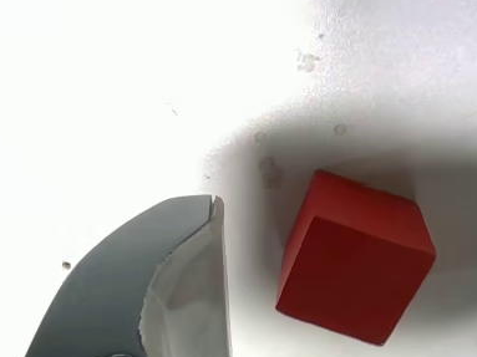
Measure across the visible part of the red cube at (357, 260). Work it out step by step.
True size ≈ 5.2 cm
Endpoints: (334, 329), (381, 192)
Size in the image = √((381 - 334)² + (329 - 192)²) = 145 px
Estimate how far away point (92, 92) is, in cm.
18.1
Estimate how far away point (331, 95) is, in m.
0.166
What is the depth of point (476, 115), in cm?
16.0
